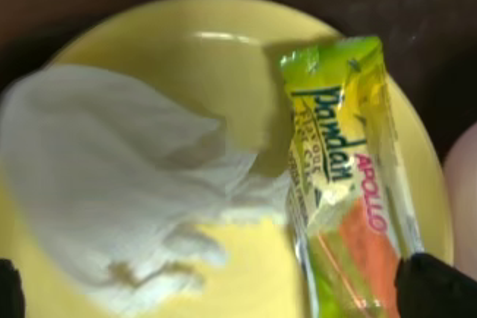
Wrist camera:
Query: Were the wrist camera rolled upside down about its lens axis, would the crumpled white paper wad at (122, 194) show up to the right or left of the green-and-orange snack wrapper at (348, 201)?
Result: Right
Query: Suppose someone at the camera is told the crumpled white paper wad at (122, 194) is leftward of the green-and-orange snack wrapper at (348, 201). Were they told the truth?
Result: Yes
